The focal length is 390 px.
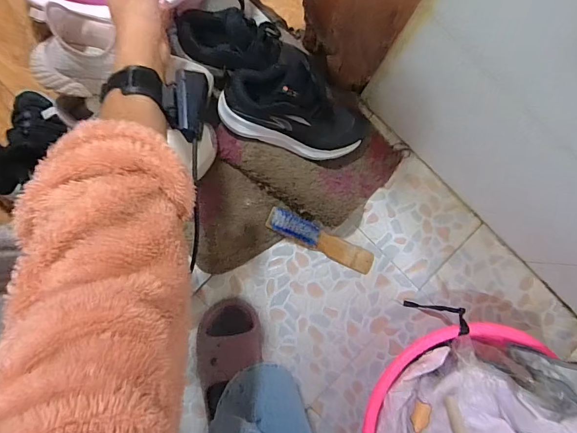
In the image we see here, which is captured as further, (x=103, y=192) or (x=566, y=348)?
(x=566, y=348)

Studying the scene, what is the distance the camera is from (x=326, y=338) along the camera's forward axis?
2.379ft

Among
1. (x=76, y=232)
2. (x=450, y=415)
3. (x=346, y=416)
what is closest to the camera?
(x=76, y=232)

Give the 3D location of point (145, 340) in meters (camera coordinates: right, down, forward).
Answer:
(-0.088, 0.077, 0.239)

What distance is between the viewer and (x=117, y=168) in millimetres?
287

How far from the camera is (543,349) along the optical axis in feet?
2.033

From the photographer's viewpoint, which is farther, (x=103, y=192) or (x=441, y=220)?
(x=441, y=220)

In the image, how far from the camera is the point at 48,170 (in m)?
0.276

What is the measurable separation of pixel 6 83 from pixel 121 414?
2.485 ft

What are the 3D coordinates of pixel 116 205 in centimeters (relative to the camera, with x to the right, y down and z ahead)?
(-12.2, -0.8, 27.3)

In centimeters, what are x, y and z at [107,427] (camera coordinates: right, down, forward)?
(-9.1, 10.6, 19.4)

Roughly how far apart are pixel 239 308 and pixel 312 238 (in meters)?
0.180

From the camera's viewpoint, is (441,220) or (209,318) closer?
(209,318)

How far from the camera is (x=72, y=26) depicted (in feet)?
1.805

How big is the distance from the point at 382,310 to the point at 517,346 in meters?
0.222

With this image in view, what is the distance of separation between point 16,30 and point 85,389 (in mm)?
788

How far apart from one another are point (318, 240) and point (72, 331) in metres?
0.529

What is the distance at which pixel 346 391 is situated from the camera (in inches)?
28.52

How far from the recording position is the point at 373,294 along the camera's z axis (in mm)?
732

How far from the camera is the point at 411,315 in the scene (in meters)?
0.732

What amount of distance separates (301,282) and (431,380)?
0.269 m

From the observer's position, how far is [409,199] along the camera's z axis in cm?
74.4

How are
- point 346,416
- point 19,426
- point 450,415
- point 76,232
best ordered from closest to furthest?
point 19,426 → point 76,232 → point 450,415 → point 346,416
